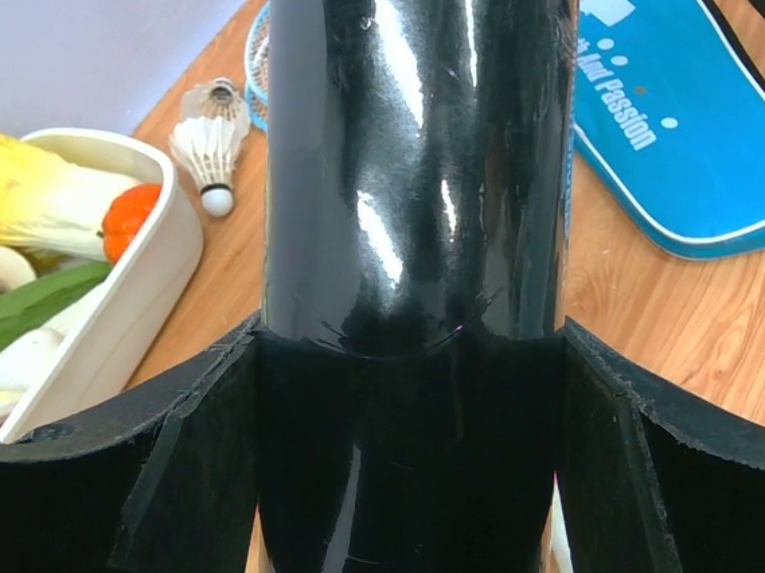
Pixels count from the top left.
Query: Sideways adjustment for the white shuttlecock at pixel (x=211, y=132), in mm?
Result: Left by 184 mm.
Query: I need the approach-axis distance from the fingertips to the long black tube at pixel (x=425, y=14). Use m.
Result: Around 0.009 m.
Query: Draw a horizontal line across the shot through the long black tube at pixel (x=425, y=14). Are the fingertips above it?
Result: No.
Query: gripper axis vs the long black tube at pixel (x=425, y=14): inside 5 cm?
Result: No.
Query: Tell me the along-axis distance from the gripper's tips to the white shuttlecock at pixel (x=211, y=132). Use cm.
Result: Around 33.0 cm.
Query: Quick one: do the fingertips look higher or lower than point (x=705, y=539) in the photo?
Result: Higher.
